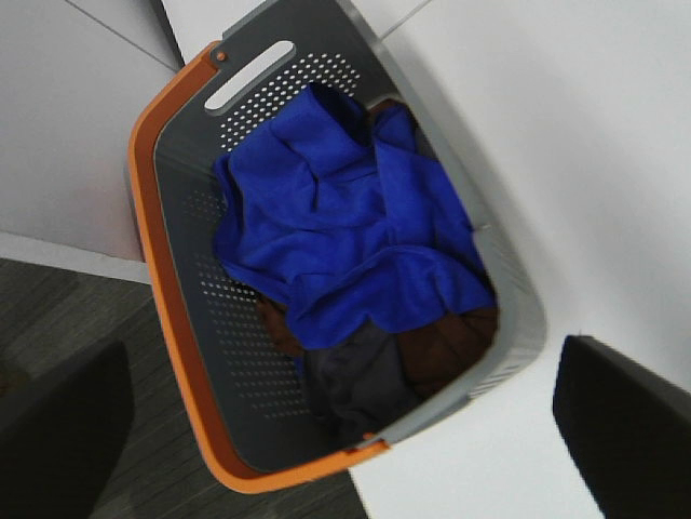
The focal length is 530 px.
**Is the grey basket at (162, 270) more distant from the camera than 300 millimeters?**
Yes.

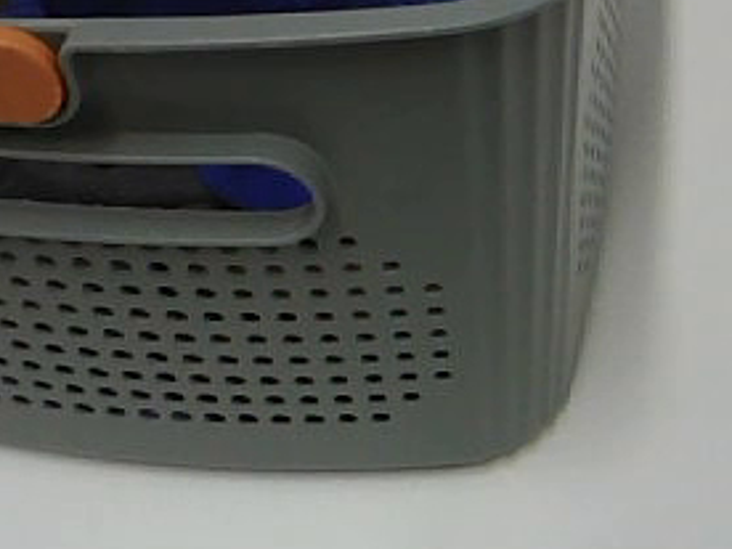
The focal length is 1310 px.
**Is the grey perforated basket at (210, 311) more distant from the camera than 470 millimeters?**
No.

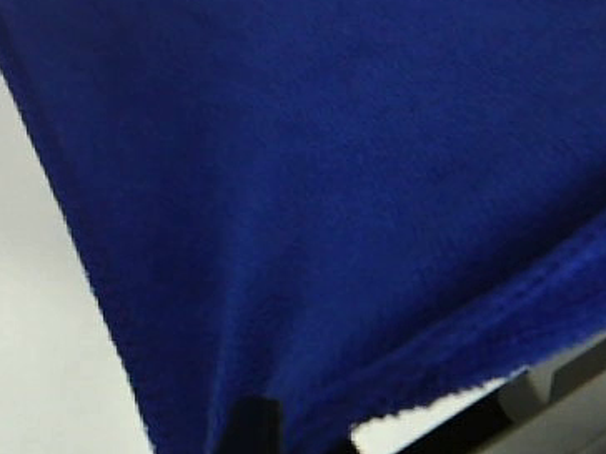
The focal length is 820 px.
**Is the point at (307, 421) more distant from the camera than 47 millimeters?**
Yes.

